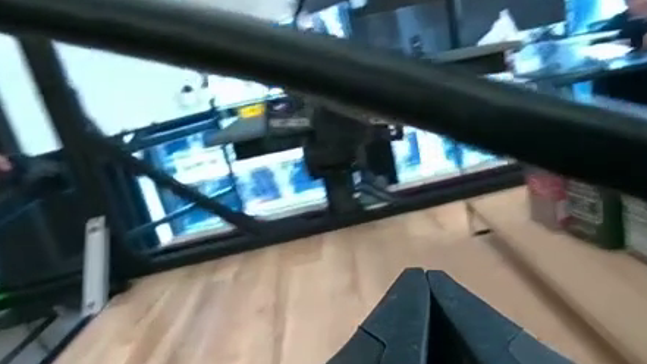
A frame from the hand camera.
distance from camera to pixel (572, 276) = 37 centimeters
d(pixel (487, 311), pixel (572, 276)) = 34 centimeters
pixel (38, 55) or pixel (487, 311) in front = pixel (487, 311)
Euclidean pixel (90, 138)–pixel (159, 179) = 11 centimeters
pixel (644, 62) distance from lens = 225 centimeters
